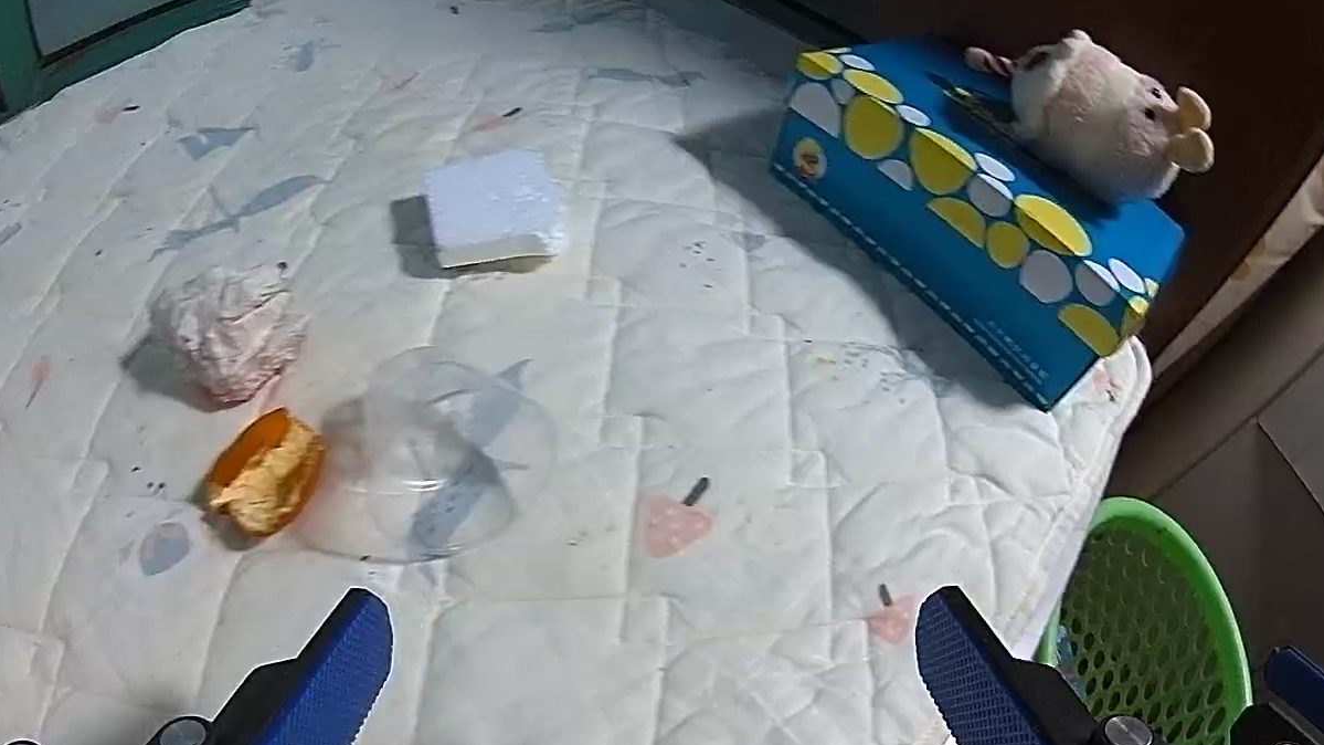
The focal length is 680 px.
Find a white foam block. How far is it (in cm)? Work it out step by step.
Location: (499, 206)
Edges: (430, 215), (562, 198)
Size in pixels = √((562 - 430)² + (215 - 198)²) = 133 px
Actual size ≈ 6.1 cm
Depth = focal length · actual size / size in pixels = 680 · 6.1 / 133 = 31.2 cm
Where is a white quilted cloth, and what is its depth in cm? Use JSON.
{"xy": [641, 735], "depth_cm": 20.1}
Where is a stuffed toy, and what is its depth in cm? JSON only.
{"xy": [1094, 116], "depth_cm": 26.2}
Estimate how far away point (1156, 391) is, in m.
0.817
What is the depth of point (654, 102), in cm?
42.7
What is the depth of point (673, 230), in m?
0.347
